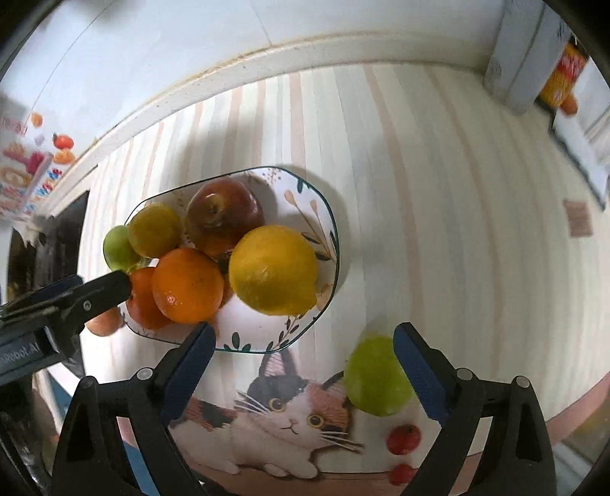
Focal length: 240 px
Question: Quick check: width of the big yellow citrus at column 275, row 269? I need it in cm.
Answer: 6.0 centimeters

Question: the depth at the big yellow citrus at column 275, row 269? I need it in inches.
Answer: 5.5 inches

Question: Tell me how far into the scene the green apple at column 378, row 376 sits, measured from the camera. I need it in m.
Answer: 0.137 meters

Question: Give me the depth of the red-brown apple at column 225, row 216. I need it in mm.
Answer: 159 millimeters

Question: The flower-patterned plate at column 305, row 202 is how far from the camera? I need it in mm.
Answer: 188 millimeters

